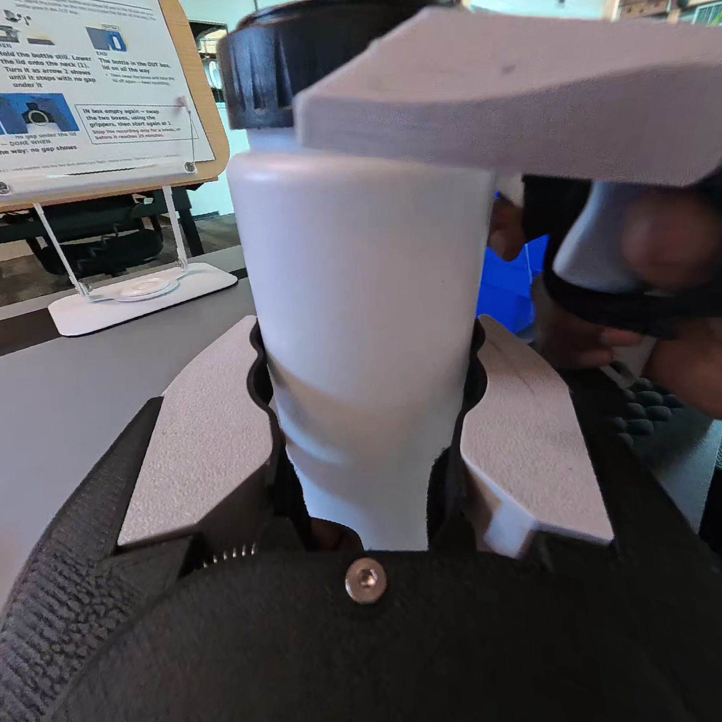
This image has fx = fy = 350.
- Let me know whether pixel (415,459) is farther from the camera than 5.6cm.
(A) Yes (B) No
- A
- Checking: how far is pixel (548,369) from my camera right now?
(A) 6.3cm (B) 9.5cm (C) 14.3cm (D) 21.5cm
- B
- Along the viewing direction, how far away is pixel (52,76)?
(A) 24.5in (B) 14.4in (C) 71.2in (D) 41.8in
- B
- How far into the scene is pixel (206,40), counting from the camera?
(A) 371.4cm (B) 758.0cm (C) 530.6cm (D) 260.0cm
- A
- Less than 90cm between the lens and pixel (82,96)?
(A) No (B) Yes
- B
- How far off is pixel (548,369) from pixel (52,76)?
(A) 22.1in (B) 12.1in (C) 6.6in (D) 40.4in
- A
